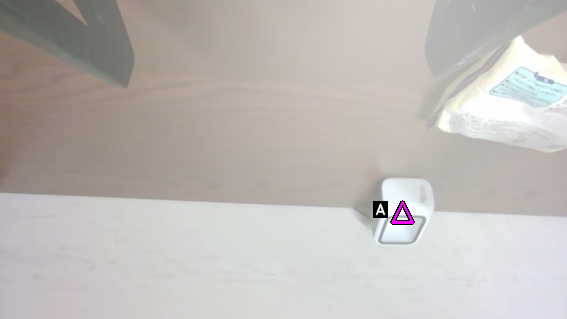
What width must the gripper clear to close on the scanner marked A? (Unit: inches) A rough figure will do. 4
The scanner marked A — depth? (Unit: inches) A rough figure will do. 18
